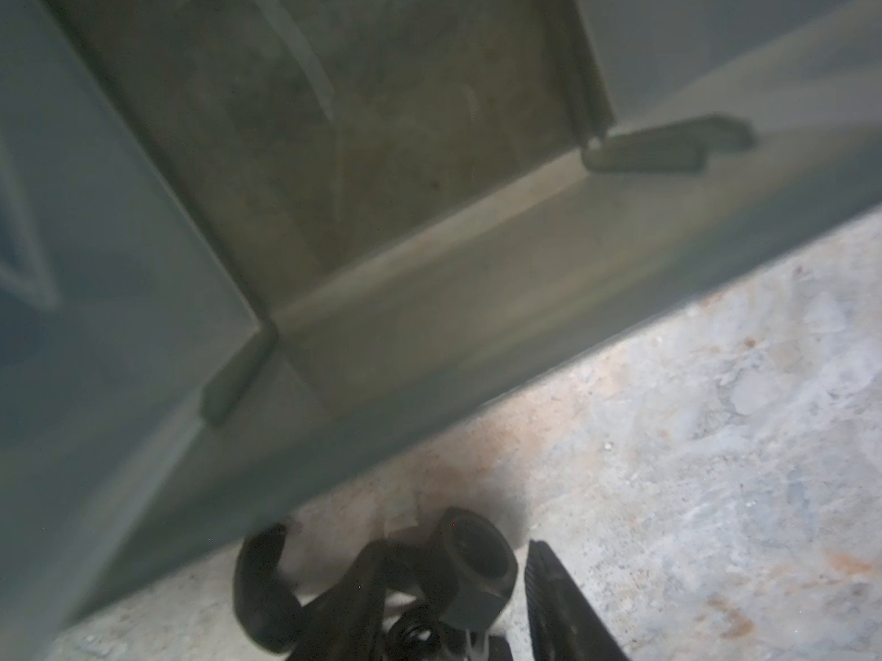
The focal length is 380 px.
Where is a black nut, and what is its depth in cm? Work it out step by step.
Position in the image: (469, 568)
Edges: (424, 548), (510, 597)
Span in pixels = sqrt((510 - 424)**2 + (597 - 548)**2) = 99 px
Real span ~ 2.1 cm
Depth = focal length * real span / span in pixels = 380 * 2.1 / 99 = 8.1 cm
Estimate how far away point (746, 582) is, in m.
0.12
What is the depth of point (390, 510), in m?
0.09
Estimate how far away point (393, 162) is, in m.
0.06
